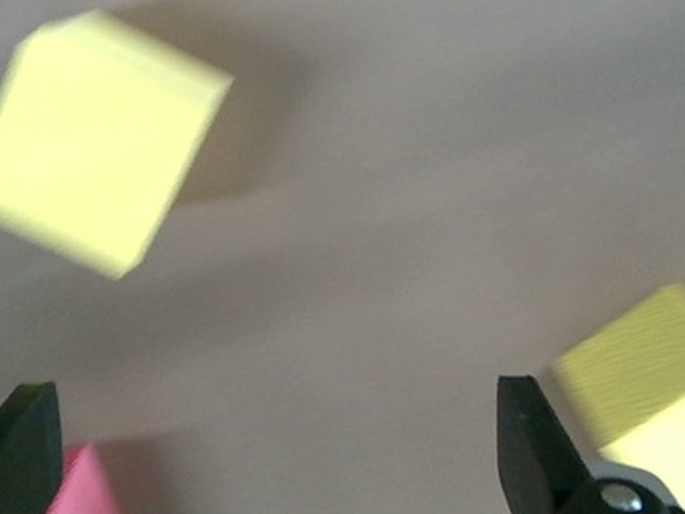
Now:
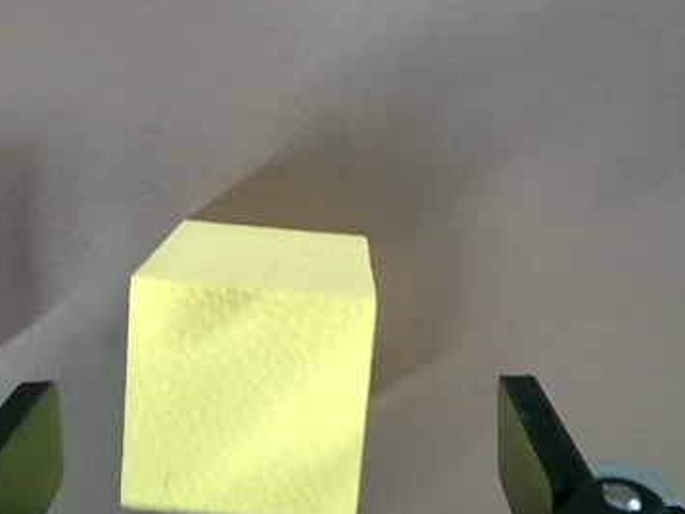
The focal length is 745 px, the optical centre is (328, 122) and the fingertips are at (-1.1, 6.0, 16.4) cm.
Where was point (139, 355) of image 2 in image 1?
[11, 96]
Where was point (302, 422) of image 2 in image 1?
[120, 182]
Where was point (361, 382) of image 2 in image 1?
[175, 167]
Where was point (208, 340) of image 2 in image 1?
[70, 102]
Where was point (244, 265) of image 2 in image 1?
[120, 60]
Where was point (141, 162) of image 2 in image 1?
out of view
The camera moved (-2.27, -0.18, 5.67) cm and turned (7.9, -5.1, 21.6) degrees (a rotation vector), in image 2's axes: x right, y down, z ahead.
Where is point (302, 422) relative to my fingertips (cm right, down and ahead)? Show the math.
In image 1: (120, 182)
Lens distortion: small
With the camera's turn undone = (120, 182) rotated by (-7.9, 5.1, -21.6) degrees = (240, 344)
Disparity in y = 344 − 422 = -78 px
Pixels from centre = 344 − 122 = 222 px
Depth = (focal length × move down − pixels from centre × move ahead) ÷ disparity = (745 × (-0.18) − 222 × 5.67) ÷ (-78) = (-134.1 − 1258.74) ÷ (-78) = -1392.84 ÷ (-78) = 17.9 cm
Right of the camera = (x − centre x) × depth ÷ focal length = (302 − 328) × 17.9 ÷ 745 = -0.6 cm
Down from the camera = (y − centre y) × depth ÷ focal length = (422 − 122) × 17.9 ÷ 745 = 7.2 cm
Offset = (right, down, depth) − fingertips = (-0.6, 7.2, 17.9) − (-1.1, 6.0, 16.4) = (0.5, 1.2, 1.5) cm
Between the fingers? maybe
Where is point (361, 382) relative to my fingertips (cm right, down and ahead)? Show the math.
In image 1: (175, 167)
Lens distortion: small
With the camera's turn undone = (175, 167) rotated by (-7.9, 5.1, -21.6) degrees = (286, 310)
Disparity in x = 286 − 361 = -75 px
Pixels from centre = 286 − 328 = -42 px
Depth = (focal length × move right − pixels from centre × move ahead) ÷ disparity = (745 × (-2.27) − (-42) × 5.67) ÷ (-75) = (-1691.15 − (-238.14)) ÷ (-75) = -1453.01 ÷ (-75) = 19.4 cm
Right of the camera = (x − centre x) × depth ÷ focal length = (361 − 328) × 19.4 ÷ 745 = 0.9 cm
Down from the camera = (y − centre y) × depth ÷ focal length = (382 − 122) × 19.4 ÷ 745 = 6.8 cm
Offset = (right, down, depth) − fingertips = (0.9, 6.8, 19.4) − (-1.1, 6.0, 16.4) = (2.0, 0.8, 3.0) cm
Between the fingers? no
